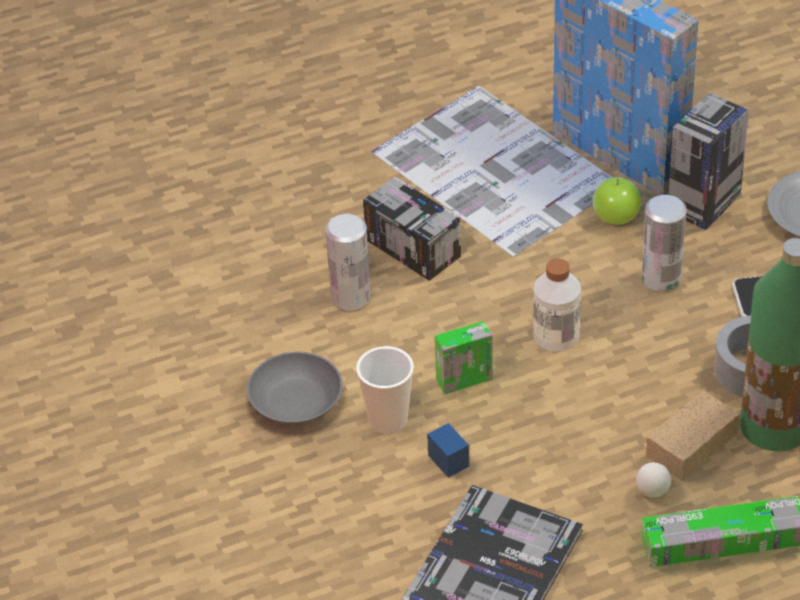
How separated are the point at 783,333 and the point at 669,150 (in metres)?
0.500

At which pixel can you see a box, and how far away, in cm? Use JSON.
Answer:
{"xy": [623, 82], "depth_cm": 316.2}

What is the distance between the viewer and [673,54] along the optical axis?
10.041 feet

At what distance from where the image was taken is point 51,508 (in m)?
2.879

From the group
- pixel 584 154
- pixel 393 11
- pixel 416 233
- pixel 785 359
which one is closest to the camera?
pixel 785 359

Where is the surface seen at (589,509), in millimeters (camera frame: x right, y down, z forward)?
(232, 256, 2849)

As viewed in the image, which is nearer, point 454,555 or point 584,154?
point 454,555

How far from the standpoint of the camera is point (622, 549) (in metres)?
2.803

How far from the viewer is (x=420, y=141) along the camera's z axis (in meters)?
3.339

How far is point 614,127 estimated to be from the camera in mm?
3230

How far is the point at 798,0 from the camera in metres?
3.537

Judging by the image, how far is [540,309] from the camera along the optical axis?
9.833 feet

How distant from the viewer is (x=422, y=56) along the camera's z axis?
3474 mm

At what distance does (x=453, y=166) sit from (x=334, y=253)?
1.110 ft

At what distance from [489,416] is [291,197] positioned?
1.633 ft

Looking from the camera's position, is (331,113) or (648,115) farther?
(331,113)

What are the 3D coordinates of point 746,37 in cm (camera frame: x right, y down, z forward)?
(51.8, -39.2, 347.9)

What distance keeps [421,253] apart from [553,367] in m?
0.245
